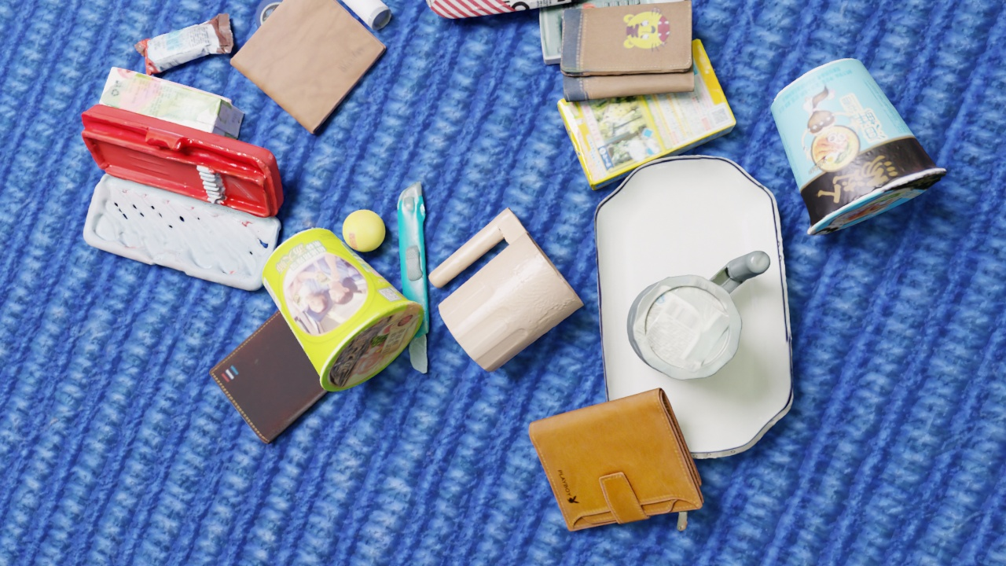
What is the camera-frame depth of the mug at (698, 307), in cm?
57.6
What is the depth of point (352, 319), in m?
0.604
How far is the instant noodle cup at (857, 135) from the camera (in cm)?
60.6
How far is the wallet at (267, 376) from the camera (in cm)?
70.7
